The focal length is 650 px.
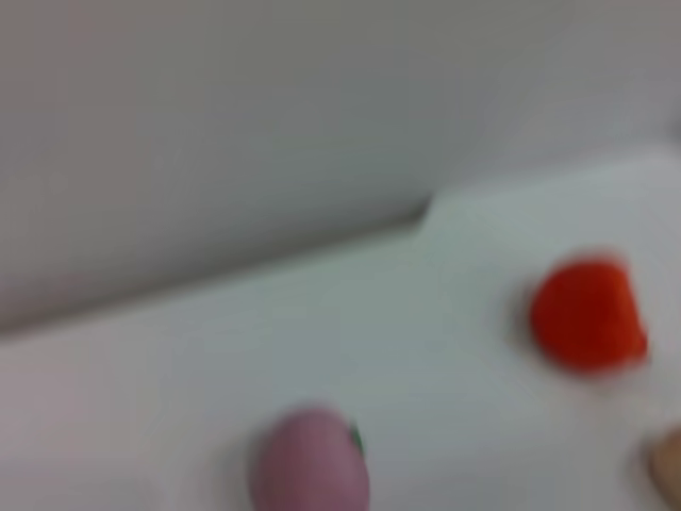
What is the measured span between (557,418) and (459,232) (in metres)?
0.154

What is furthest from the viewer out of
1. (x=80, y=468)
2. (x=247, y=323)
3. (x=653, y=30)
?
(x=653, y=30)

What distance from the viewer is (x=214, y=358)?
1.208 ft

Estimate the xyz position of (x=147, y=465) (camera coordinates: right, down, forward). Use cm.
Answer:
(-9.1, 10.2, 32.0)

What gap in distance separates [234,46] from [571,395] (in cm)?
30.4

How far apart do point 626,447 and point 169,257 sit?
319mm

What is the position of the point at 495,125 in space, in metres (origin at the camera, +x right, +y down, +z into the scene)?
(0.130, -0.107, 0.523)

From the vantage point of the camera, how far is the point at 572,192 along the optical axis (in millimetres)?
578

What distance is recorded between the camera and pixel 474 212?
0.518m

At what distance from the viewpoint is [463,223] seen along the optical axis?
50.6 centimetres

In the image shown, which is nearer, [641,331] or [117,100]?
[117,100]

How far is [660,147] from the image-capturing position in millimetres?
684

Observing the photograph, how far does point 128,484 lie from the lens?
312 millimetres

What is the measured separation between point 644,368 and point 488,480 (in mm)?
171

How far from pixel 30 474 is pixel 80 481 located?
22 mm

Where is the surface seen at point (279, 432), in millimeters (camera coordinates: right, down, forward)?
(-26, 83, 310)

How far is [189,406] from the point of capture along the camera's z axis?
1.135ft

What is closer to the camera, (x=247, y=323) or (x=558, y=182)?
(x=247, y=323)

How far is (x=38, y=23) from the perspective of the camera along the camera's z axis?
0.878 ft

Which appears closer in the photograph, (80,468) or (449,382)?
(80,468)

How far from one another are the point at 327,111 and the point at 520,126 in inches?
8.57

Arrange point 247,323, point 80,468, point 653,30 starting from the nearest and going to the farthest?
point 80,468
point 247,323
point 653,30

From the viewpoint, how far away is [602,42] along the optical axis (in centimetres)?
50.2
